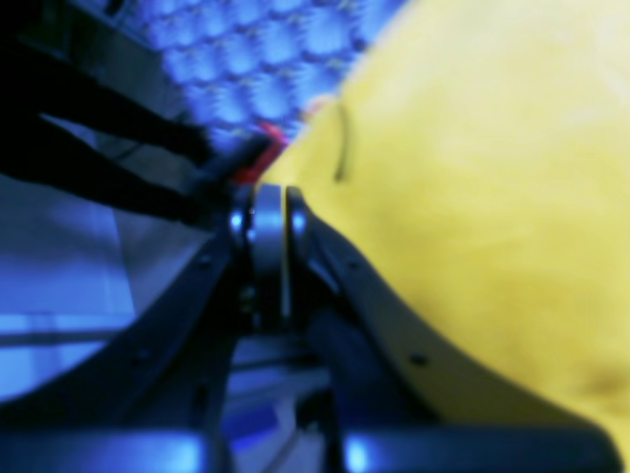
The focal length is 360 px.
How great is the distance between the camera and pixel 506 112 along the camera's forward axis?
0.129 metres

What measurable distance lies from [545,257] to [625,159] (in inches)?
1.36

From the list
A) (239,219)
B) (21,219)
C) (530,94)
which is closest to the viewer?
(239,219)

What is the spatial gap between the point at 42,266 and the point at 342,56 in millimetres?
1573

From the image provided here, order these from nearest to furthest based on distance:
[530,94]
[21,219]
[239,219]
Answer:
[239,219]
[530,94]
[21,219]

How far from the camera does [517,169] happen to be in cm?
12.5

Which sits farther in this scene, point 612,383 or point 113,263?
point 113,263

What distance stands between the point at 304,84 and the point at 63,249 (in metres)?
1.600

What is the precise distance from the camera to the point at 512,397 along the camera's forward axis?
2.13 inches

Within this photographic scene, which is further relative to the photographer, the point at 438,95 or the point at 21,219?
the point at 21,219

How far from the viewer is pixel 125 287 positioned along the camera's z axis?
4.841 ft

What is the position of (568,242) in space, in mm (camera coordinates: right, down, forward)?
(76, 2, 116)

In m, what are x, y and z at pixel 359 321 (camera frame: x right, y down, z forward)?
(0.008, 0.016, 0.069)

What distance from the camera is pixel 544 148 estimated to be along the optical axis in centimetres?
12.3

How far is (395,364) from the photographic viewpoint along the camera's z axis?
0.058 meters

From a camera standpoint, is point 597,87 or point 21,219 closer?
point 597,87

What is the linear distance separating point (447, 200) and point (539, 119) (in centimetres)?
3.7

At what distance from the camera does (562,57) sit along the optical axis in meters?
0.124

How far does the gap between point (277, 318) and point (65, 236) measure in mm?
1701

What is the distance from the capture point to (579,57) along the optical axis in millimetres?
121

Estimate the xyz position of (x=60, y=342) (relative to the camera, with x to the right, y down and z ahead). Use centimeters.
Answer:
(-12.3, 5.1, 16.1)

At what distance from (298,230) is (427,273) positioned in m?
0.060

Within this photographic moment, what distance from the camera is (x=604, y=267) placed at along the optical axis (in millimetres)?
111
